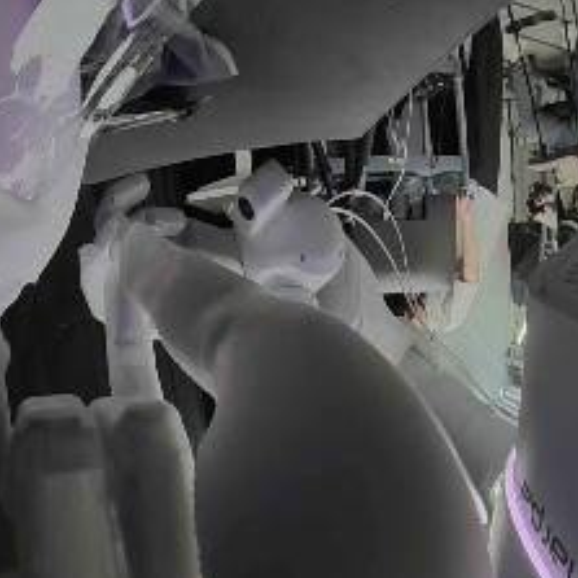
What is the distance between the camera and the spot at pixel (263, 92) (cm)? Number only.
41.4
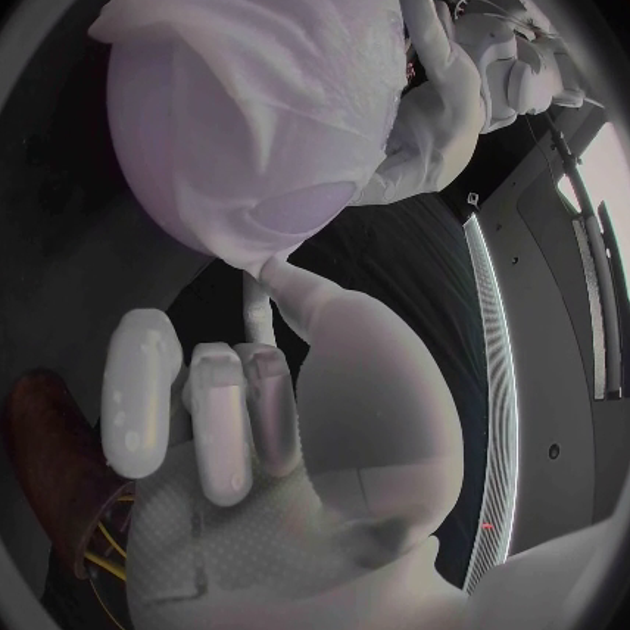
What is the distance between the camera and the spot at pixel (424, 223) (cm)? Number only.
151.8
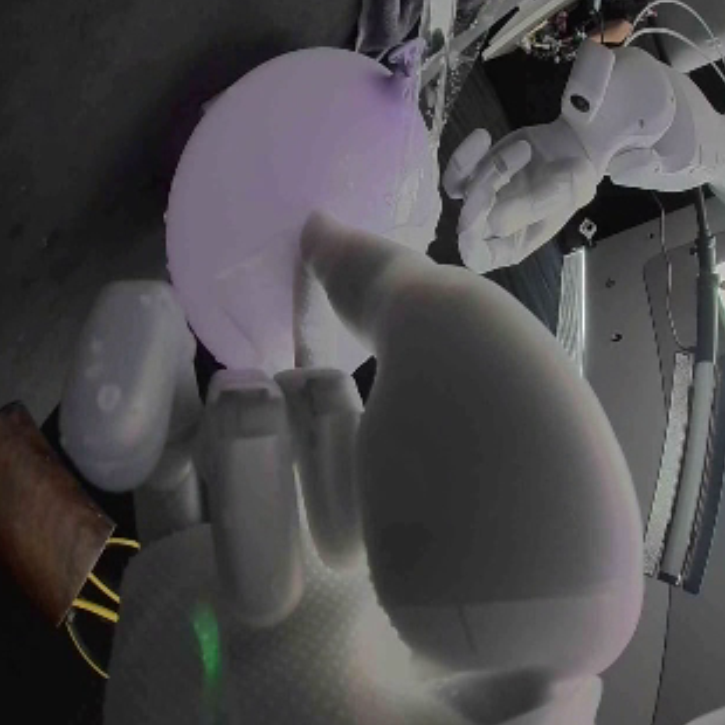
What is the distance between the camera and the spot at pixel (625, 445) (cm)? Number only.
127.9
